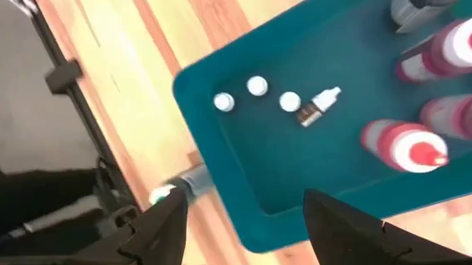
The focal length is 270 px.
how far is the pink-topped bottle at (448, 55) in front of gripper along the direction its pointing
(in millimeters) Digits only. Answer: 85
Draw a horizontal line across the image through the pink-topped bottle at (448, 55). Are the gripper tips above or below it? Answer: below
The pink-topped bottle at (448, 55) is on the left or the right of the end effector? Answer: right
